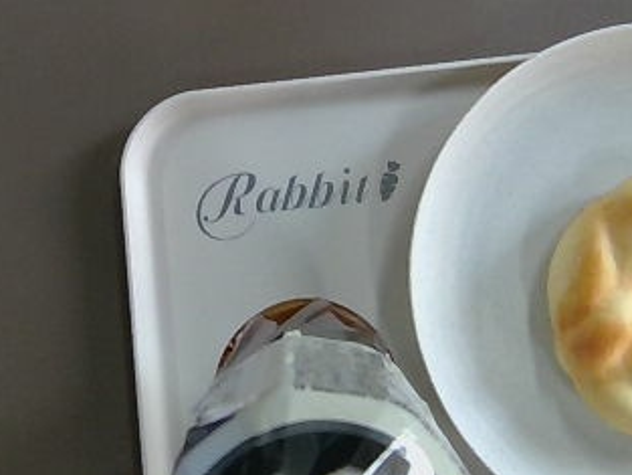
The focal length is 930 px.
Prompt: Looking at this photo, what's the depth of the point at 618,259?
Response: 36.8 cm.

Prompt: What depth does the camera see the point at 544,158 at?
Response: 39.2 cm.

Prompt: Please compute the straight-line distance between the point at 172,75 and the point at 497,267.
Response: 16.0 cm.

Prompt: What's the range from the camera to the point at 180,267?
Response: 39.7 cm.

Prompt: So how far away from us is the point at 172,75 in this picture?
Response: 40.1 cm.

Prompt: Is the separation between the point at 497,267 and the camera under 80 cm?
Response: Yep.

